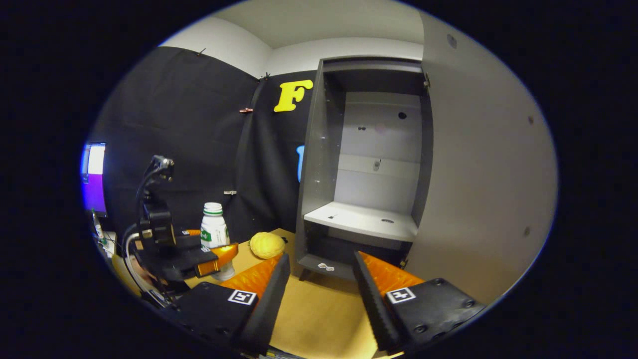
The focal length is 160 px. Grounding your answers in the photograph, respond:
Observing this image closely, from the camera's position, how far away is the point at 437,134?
0.950 ft

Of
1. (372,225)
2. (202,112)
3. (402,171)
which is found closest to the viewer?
(372,225)

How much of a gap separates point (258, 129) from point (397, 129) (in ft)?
3.100

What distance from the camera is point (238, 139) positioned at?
108.4 centimetres

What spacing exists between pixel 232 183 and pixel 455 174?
1.258 m

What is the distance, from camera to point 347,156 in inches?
27.02

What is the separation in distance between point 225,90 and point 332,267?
1.459 metres

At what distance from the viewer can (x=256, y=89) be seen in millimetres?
1108

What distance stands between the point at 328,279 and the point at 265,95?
56.93 inches

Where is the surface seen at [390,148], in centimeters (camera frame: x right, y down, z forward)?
(29.6, -16.6, 61.6)

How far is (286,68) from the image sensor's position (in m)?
1.027

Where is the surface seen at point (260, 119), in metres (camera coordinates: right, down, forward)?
(-0.454, -0.551, 1.064)

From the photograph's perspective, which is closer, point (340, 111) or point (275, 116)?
point (340, 111)

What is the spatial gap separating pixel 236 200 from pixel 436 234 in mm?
1253

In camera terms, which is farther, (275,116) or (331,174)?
(275,116)

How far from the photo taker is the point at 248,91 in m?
1.062

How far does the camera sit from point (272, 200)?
3.470 ft

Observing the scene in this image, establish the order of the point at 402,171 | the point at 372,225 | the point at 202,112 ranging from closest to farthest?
the point at 372,225 → the point at 402,171 → the point at 202,112

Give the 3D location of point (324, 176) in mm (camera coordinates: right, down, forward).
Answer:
(17, -29, 578)

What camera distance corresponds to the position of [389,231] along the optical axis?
39.1 cm

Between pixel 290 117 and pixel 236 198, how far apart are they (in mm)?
802

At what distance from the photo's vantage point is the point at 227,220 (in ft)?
3.436

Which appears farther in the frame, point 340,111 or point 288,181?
point 288,181
